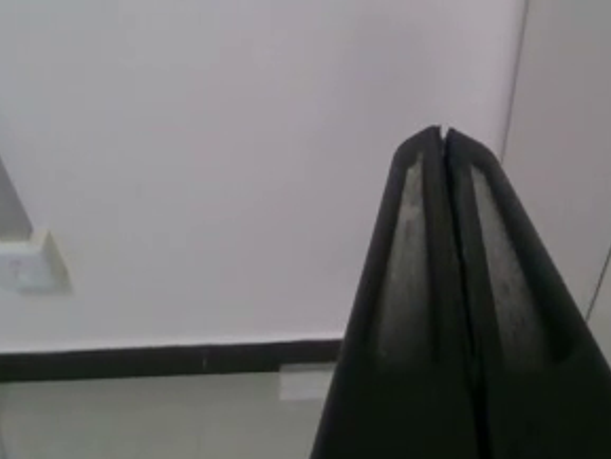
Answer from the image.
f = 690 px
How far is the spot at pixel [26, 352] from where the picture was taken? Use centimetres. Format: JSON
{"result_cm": 105.7}
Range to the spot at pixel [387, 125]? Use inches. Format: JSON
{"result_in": 29.2}
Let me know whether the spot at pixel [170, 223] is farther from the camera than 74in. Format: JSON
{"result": false}
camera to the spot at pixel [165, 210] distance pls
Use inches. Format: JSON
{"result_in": 33.3}
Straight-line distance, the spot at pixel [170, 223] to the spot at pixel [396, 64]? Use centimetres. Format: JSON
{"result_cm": 34.5}
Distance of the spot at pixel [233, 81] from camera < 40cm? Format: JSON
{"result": false}
